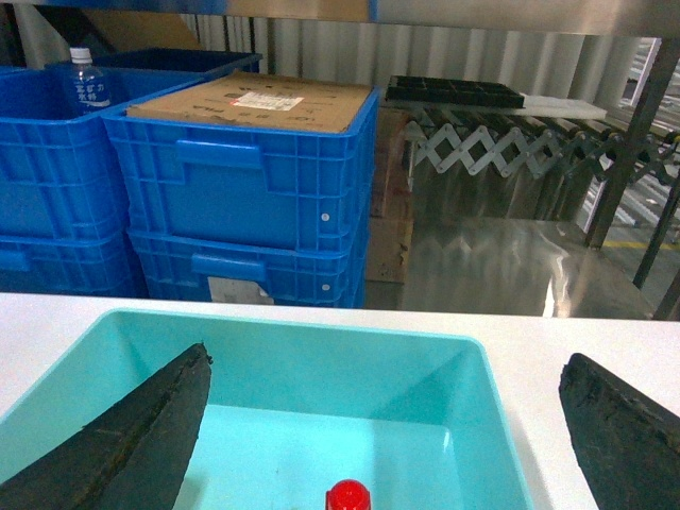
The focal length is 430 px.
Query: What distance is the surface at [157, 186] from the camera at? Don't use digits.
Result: Twenty-one inches.
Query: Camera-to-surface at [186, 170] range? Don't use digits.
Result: Twenty-one inches.
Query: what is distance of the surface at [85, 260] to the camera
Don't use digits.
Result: Twenty-two inches.
